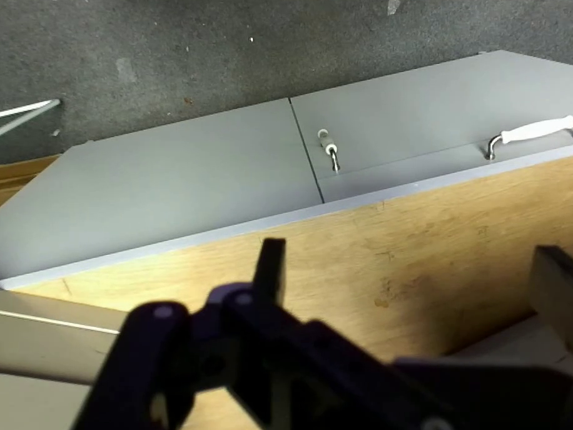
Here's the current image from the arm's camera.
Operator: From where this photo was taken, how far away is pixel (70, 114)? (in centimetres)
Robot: The camera is 146.6 cm from pixel (70, 114).
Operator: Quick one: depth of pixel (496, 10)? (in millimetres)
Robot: Approximately 1392 mm.
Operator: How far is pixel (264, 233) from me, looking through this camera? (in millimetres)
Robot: It's about 553 mm away.
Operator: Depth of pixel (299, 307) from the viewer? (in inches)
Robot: Depth: 23.6 in.
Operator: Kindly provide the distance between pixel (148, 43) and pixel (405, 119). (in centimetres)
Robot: I'd say 89.2 cm.
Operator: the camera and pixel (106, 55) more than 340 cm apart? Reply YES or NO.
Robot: NO.
